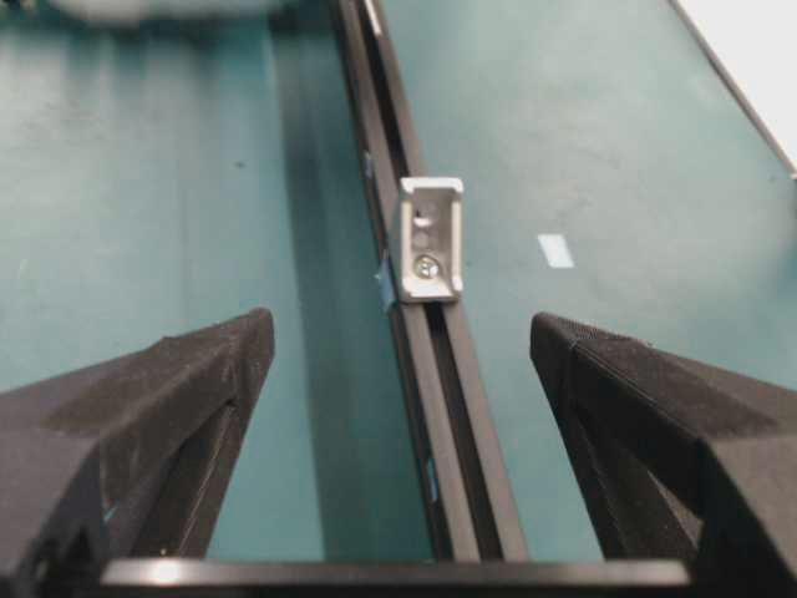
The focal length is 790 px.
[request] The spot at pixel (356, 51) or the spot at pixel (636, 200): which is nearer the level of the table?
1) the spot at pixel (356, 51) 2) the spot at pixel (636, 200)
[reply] 2
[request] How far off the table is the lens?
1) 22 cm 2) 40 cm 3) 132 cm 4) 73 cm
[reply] 1
